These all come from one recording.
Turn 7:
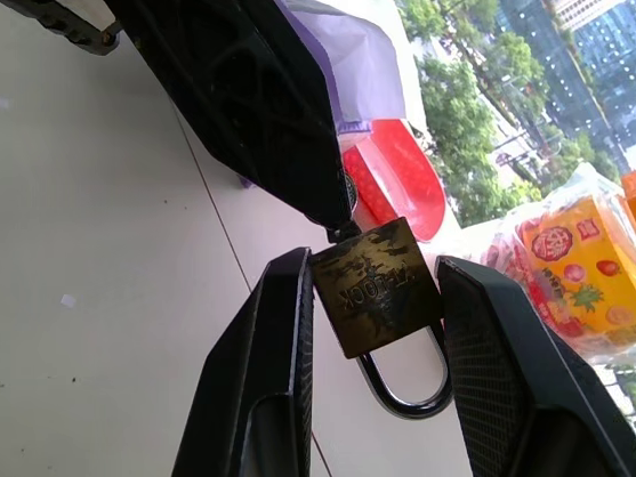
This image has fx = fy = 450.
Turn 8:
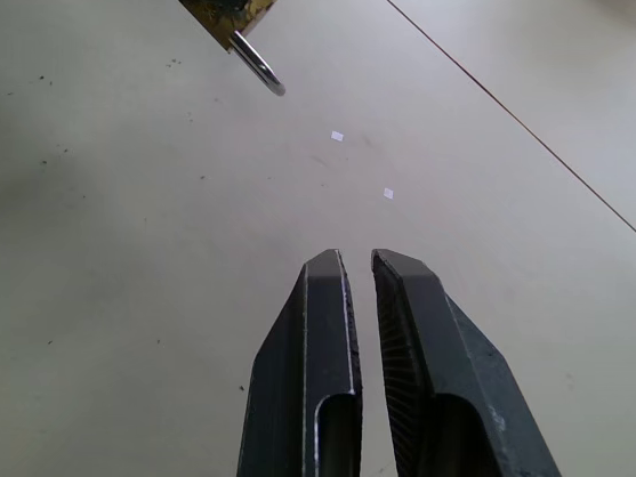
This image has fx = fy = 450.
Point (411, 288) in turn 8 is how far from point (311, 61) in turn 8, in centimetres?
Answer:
I get 19.7 centimetres.
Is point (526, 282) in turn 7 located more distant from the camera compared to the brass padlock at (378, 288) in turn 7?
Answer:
Yes.
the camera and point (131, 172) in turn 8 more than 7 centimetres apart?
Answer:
Yes.
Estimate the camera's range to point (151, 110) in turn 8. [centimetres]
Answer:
Looks like 19.4 centimetres.
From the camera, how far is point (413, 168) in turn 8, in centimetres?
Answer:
The depth is 23.8 centimetres.
